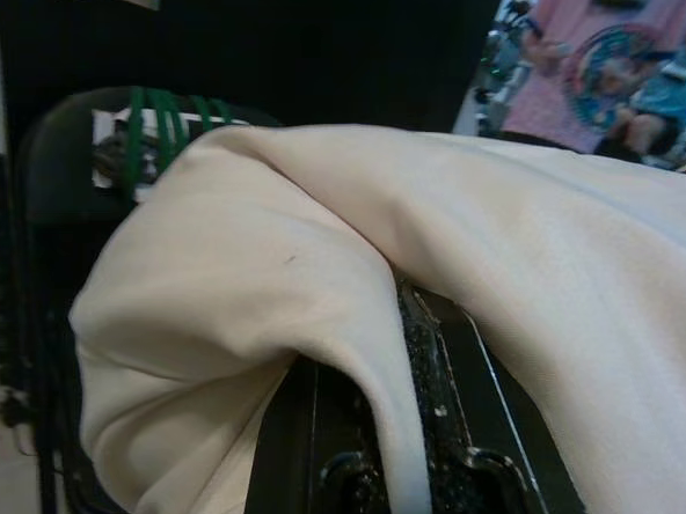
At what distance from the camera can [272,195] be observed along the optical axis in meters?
0.11

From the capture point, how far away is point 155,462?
114mm

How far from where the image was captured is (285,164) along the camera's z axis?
11.7 cm

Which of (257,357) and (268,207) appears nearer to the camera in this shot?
(257,357)

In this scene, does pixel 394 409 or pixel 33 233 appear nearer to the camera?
pixel 394 409

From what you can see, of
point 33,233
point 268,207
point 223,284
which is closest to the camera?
point 223,284

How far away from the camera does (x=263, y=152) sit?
0.12 metres

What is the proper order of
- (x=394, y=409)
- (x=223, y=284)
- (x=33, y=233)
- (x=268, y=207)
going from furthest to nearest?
(x=33, y=233) → (x=268, y=207) → (x=223, y=284) → (x=394, y=409)

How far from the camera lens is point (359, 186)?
4.04 inches

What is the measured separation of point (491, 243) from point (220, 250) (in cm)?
4.9

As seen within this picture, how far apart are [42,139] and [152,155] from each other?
125 mm

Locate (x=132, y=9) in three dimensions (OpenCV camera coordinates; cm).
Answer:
(-26.7, -31.4, 59.0)

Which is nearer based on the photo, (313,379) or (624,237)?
(313,379)

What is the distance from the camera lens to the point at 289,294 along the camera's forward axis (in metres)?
0.07

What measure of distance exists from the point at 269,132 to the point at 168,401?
0.240 ft

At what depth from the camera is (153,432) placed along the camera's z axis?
0.11 metres

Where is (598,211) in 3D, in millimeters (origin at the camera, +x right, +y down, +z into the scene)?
(49, -9, 90)

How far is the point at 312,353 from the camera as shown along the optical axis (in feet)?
0.21

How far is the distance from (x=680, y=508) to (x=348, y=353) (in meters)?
0.05

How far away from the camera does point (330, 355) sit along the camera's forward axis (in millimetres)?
62

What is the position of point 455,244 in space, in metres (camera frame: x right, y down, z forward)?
(0.019, -0.002, 0.081)

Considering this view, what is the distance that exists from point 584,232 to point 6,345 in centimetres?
103.8

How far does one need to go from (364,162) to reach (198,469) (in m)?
0.08
